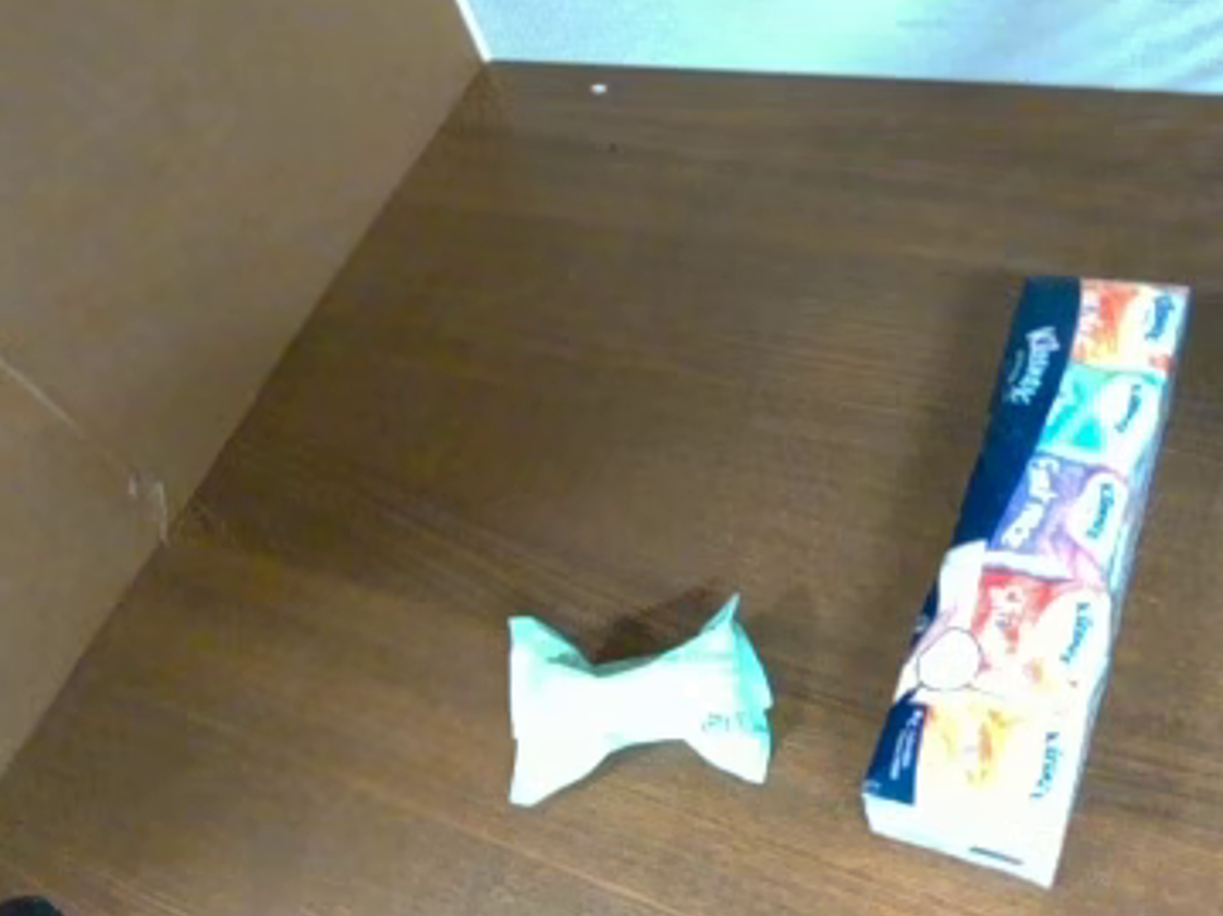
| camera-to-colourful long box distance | 405 millimetres |
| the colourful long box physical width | 66 millimetres |
